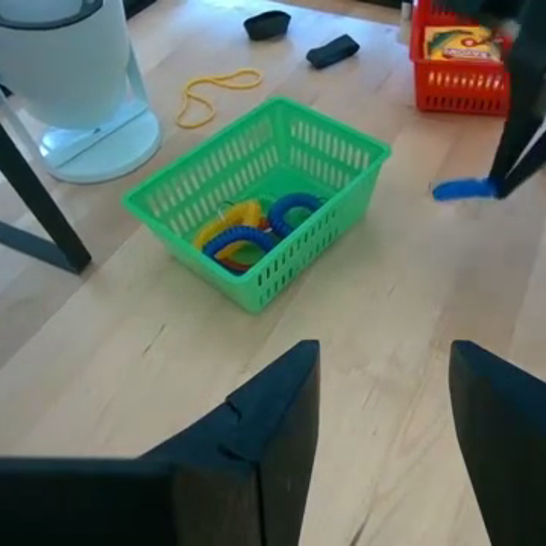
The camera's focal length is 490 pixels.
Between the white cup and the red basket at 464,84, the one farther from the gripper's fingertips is the red basket.
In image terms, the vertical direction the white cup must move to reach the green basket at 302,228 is down.
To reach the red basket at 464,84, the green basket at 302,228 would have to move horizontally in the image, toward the right.
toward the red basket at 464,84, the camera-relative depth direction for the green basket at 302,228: farther
